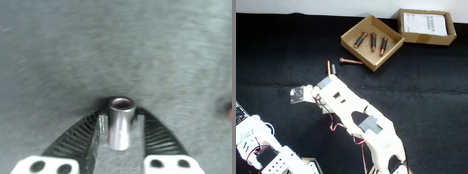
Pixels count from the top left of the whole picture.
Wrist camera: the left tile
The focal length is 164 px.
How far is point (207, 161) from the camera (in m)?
0.165
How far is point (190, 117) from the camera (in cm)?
14.0
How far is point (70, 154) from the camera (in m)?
0.085
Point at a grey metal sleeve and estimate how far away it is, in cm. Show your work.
Position in the image: (120, 123)
Opposite edges: (119, 150), (122, 96)
Size in the image = √((122 − 119)² + (150 − 96)²) = 54 px
Actual size ≈ 4.2 cm
Depth = focal length × actual size ÷ size in the image = 164 × 4.2 ÷ 54 = 12.8 cm
